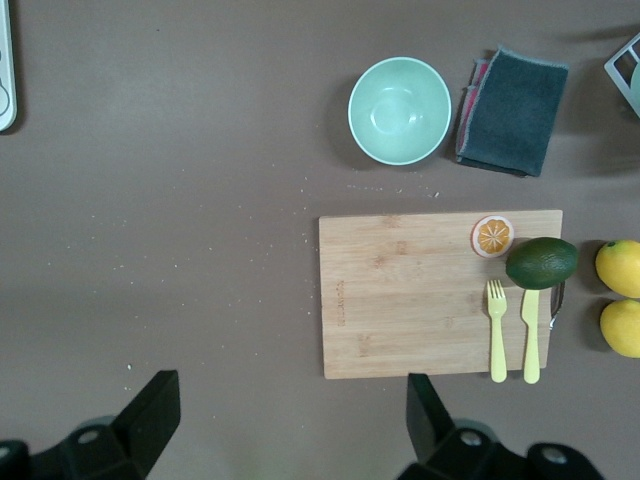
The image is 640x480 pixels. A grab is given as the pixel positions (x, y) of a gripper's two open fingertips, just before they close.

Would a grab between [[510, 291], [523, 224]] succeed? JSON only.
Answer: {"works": false, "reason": "slips"}

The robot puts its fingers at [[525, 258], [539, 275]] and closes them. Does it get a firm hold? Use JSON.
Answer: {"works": false, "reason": "too_narrow"}

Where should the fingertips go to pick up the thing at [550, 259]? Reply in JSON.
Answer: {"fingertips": [[532, 231], [547, 291]]}

